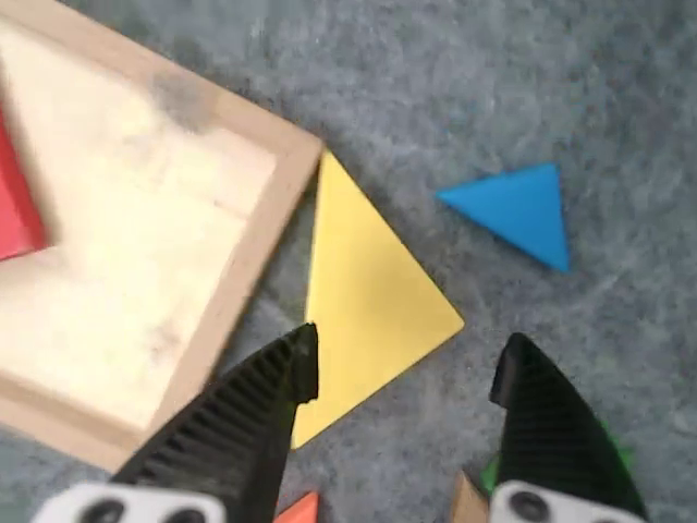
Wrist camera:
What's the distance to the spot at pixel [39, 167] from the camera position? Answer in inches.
Roughly 15.2 in from the viewpoint.
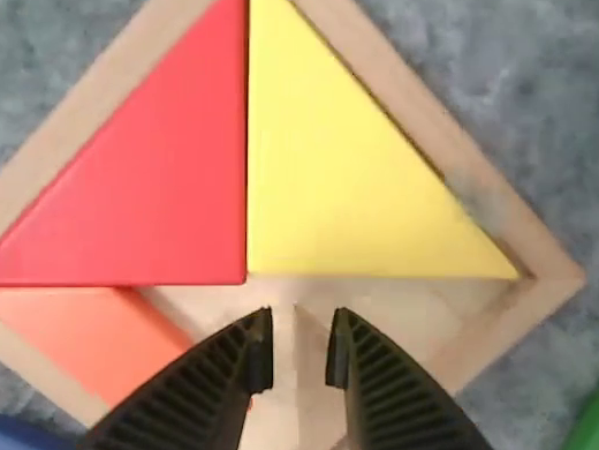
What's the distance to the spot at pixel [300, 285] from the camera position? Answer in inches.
Roughly 5.7 in from the viewpoint.
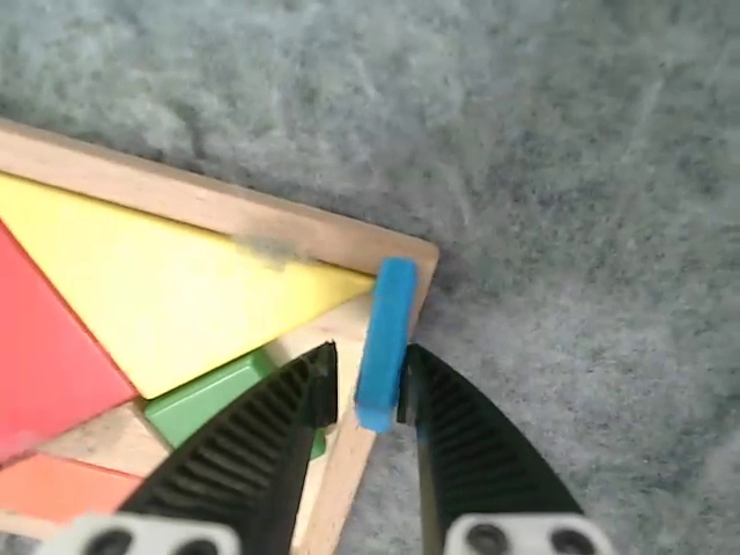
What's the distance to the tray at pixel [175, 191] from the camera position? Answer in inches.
Roughly 4.9 in from the viewpoint.
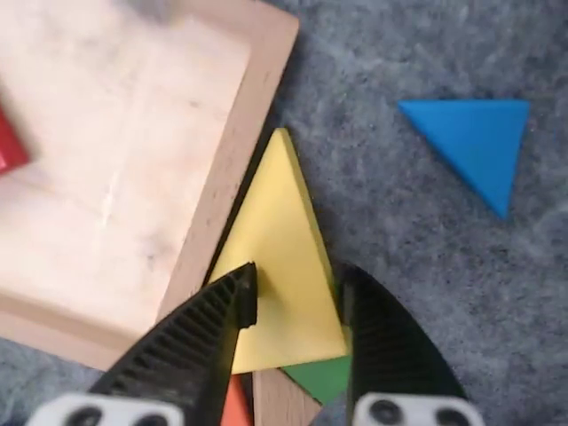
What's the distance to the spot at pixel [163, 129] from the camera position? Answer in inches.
Roughly 11.4 in from the viewpoint.
